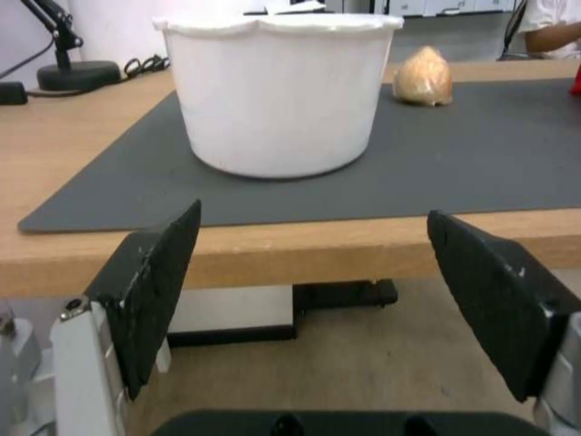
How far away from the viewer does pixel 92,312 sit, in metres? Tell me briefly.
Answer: From where the picture was taken, pixel 92,312 is about 0.073 metres away.
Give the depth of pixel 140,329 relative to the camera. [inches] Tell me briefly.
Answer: The z-distance from the camera to pixel 140,329 is 3.2 inches.
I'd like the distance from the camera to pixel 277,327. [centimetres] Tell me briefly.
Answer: Pixel 277,327 appears at a camera distance of 109.0 centimetres.
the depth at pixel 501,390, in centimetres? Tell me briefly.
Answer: From the lens, pixel 501,390 is about 94.3 centimetres away.
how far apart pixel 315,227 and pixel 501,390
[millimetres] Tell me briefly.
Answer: Taking depth into account, pixel 315,227 and pixel 501,390 are 1084 millimetres apart.
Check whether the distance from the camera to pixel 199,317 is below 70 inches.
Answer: yes
